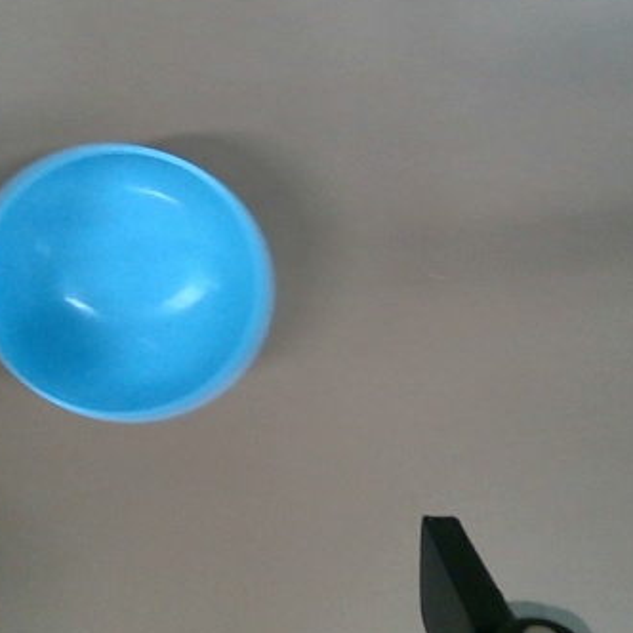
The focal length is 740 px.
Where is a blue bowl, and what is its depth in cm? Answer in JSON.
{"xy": [121, 269], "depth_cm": 38.4}
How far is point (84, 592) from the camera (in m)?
0.457
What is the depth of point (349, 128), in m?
0.380
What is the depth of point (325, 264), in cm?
40.1
